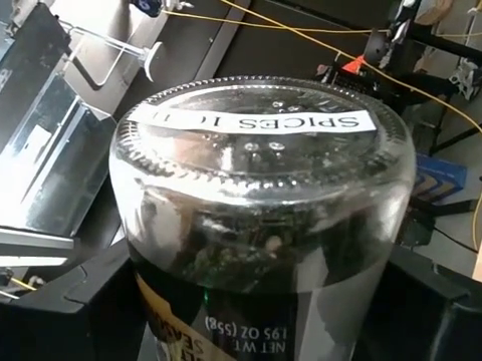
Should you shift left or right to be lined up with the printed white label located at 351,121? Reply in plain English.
Hmm, right.

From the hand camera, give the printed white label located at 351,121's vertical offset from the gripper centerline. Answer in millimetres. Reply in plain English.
42 mm up in the wrist view.

